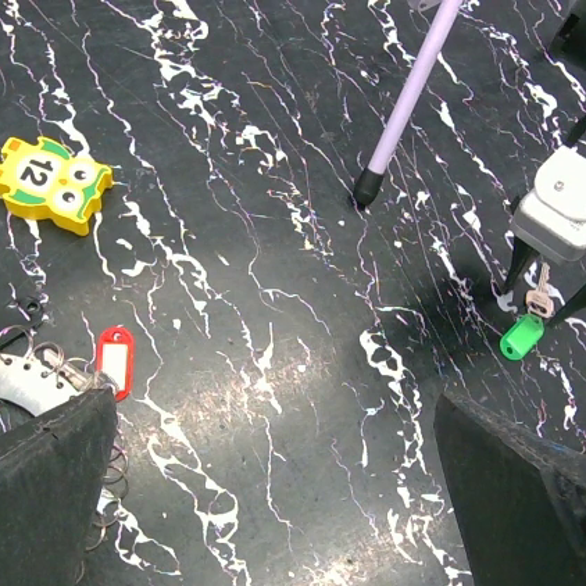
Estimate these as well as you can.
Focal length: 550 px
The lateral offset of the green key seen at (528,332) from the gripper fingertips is 7.9 in right.
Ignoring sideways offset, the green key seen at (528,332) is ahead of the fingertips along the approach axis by 7.9 in.
